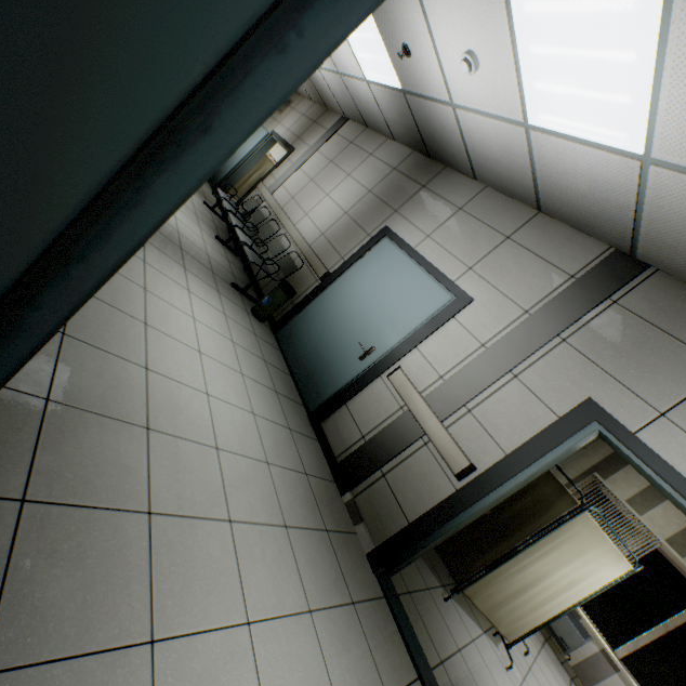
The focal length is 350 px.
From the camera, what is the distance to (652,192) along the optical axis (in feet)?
7.57

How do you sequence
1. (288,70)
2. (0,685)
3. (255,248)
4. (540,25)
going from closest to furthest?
(288,70) → (0,685) → (540,25) → (255,248)

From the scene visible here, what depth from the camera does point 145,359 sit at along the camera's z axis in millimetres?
2343

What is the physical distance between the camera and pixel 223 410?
268 centimetres

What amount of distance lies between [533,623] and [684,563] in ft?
11.2

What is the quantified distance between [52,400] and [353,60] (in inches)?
213

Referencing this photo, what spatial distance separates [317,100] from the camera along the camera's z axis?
7772 millimetres

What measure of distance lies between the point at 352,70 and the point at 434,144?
182 cm

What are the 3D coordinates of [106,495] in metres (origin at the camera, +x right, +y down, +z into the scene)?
(-1.04, 0.67, 1.52)

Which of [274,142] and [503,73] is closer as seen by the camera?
[503,73]

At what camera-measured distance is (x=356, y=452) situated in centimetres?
342

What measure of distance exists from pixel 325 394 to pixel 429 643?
2360 millimetres

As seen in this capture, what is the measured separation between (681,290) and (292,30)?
340 cm

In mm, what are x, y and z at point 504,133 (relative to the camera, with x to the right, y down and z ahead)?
(1473, -1907, 3156)

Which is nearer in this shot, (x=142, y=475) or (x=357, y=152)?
(x=142, y=475)

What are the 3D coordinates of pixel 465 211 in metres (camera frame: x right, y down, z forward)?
(1.46, -1.57, 4.13)

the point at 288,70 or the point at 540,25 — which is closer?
the point at 288,70

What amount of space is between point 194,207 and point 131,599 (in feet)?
20.8

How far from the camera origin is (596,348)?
275cm

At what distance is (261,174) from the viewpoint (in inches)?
395

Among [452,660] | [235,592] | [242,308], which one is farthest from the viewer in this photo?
[242,308]

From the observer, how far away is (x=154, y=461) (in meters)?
1.84

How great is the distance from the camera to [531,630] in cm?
378
